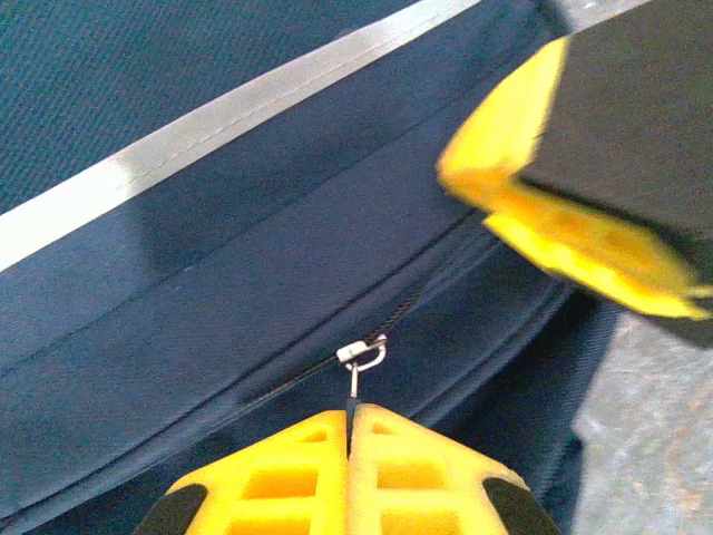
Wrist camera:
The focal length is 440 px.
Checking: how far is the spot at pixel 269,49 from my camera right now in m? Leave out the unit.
0.12
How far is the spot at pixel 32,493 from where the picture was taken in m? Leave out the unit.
0.10
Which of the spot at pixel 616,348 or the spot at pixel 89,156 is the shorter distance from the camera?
spot at pixel 89,156
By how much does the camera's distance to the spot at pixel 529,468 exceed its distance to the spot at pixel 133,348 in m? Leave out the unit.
0.04
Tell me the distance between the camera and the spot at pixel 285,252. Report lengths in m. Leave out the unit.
0.12
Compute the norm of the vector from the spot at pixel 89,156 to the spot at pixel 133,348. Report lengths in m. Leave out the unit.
0.05
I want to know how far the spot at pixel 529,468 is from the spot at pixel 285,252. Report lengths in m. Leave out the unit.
0.11
